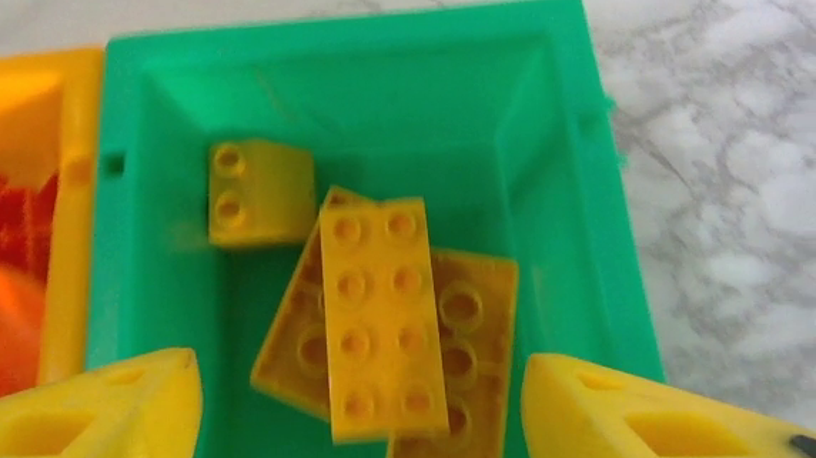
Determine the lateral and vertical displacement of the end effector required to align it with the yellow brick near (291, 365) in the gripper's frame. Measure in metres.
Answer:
0.021 m left, then 0.053 m down
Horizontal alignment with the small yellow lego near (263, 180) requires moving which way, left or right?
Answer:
left
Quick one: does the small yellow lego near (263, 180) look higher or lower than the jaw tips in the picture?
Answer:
higher
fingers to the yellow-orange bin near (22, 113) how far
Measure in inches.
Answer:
~4.9 in
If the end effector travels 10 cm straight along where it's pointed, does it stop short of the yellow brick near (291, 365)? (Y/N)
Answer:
N
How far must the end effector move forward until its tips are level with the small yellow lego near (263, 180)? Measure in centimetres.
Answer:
~9.1 cm
